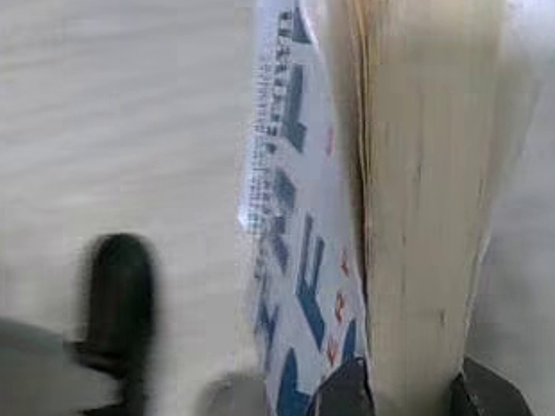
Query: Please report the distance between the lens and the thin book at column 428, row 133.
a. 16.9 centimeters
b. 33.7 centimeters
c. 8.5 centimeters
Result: c.
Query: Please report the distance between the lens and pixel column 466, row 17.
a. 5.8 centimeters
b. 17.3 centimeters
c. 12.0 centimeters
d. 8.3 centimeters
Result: d.
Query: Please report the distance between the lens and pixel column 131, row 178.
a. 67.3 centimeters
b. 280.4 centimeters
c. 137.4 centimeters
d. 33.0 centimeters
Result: a.
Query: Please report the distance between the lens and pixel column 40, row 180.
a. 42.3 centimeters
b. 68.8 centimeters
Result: b.
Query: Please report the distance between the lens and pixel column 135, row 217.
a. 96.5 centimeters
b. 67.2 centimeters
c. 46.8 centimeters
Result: b.
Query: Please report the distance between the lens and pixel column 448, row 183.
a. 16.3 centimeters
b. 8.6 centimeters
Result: b.
